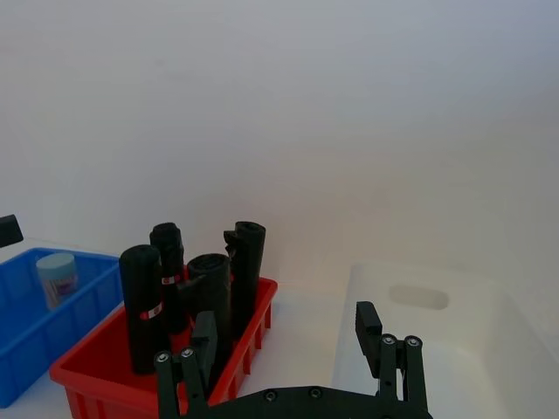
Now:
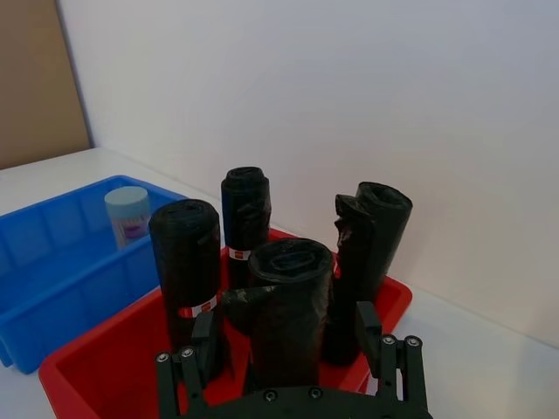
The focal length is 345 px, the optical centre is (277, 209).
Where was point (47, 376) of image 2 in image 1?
[57, 374]
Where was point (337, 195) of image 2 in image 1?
[224, 232]
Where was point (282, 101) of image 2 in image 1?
[173, 176]
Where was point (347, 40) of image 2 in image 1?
[213, 137]
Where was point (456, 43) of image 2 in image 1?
[275, 140]
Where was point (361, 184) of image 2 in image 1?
[236, 223]
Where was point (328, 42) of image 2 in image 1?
[202, 138]
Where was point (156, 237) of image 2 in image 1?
[123, 268]
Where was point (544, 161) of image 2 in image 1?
[329, 199]
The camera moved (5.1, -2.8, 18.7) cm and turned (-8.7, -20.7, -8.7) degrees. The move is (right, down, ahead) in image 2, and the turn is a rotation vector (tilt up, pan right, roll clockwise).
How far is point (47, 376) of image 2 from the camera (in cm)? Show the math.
Match in image 1: (57, 374)
Lens distortion: small
Corrected for the turn = (57, 374) rotated by (8.7, 20.7, 8.7) degrees = (197, 275)
Disparity in x = 197 - 47 = 150 px
Pixels from centre = 197 - 277 = -80 px
Depth = (focal length · move right - pixels from centre · move ahead) / disparity = (345 · 5.1 - (-80) · 18.7) / 150 = (1759.5 - (-1496)) / 150 = 3255.5 / 150 = 21.7 cm
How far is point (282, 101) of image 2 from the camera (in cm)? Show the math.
Match in image 1: (173, 176)
Lens distortion: small
Corrected for the turn = (173, 176) rotated by (8.7, 20.7, 8.7) degrees = (309, 118)
Disparity in x = 309 - 282 = 27 px
Pixels from centre = 309 - 277 = 32 px
Depth = (focal length · move right - pixels from centre · move ahead) / disparity = (345 · 5.1 - 32 · 18.7) / 27 = (1759.5 - 598.4) / 27 = 1161.1 / 27 = 43.0 cm
